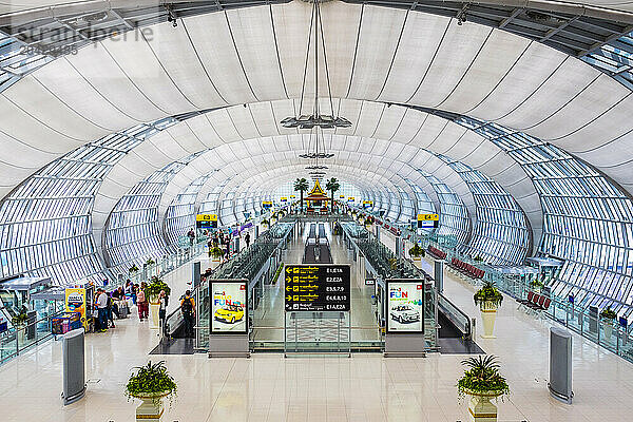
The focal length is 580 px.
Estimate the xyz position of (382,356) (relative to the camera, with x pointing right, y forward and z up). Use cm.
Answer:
(183, 1614, -402)

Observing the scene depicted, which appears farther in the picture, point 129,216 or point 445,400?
point 129,216

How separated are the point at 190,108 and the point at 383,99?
1087 centimetres

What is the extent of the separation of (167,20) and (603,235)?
3306cm

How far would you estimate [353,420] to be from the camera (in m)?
11.1

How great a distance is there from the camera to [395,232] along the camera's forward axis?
60.6m

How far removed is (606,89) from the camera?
2489 cm

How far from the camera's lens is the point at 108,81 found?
27125 millimetres

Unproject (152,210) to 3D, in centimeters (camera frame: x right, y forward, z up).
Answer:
(-2002, 7112, 6)

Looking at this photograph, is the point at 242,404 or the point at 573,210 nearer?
the point at 242,404

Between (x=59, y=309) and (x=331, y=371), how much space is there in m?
10.4

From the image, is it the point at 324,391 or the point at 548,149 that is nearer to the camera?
the point at 324,391

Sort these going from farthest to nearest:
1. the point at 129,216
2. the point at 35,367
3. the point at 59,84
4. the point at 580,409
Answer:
the point at 129,216 → the point at 59,84 → the point at 35,367 → the point at 580,409

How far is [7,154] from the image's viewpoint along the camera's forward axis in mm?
28203

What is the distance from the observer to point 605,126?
27.5 metres

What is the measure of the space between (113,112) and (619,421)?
2692cm

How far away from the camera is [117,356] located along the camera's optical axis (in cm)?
1588

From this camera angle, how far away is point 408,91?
31.1 meters

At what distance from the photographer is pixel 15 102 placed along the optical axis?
25.1 metres

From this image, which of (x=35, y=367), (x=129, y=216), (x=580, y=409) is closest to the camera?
(x=580, y=409)

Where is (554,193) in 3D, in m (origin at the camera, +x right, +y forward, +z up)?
(19.06, 46.69, 1.39)

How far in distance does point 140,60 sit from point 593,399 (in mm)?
22428

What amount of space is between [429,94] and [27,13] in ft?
70.8
